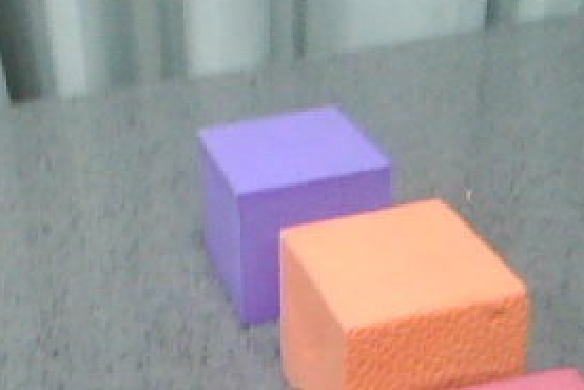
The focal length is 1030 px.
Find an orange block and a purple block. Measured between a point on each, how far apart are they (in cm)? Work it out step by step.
Orange block: pixel (401, 306), depth ≈ 30.9 cm
Purple block: pixel (289, 169), depth ≈ 39.2 cm
Difference in the image plane ≈ 5.4 cm
Depth difference = 39.2 − 30.9 = 8.3 cm
Distance = √(difference in the image plane² + depth difference²) = √(5.4² + 8.3²) = 9.9 cm
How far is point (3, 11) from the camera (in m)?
0.638
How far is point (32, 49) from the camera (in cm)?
65.6
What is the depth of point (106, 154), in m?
0.556
